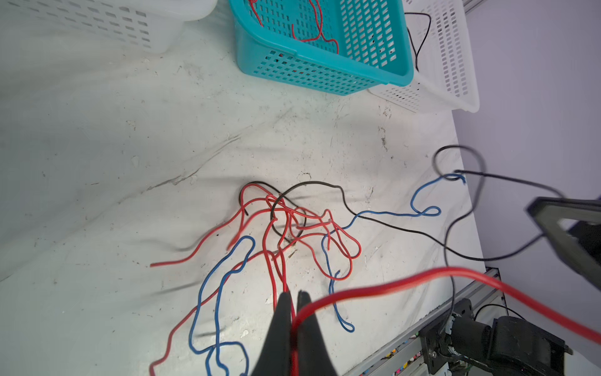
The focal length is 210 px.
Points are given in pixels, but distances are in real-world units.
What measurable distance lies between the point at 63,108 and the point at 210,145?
0.417 ft

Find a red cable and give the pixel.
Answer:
(391, 286)

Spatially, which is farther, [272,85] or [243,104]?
[272,85]

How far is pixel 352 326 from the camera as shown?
1.038 ft

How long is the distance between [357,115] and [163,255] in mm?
364

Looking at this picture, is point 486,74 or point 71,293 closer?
point 71,293

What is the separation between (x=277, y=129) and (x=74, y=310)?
26.5cm

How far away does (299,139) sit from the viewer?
12.64 inches

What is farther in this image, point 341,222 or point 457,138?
point 457,138

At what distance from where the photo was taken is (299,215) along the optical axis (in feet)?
0.983

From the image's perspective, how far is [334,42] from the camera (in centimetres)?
38.4

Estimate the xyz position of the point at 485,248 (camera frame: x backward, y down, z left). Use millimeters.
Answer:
(-624, 176, -562)

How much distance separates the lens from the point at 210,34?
0.899ft

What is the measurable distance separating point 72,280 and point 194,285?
0.096 metres

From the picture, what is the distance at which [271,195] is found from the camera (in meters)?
0.282

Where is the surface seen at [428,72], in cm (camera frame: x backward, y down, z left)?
(-51.6, -25.8, -32.6)

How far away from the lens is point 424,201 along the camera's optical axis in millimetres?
474

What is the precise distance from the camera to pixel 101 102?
0.206 metres
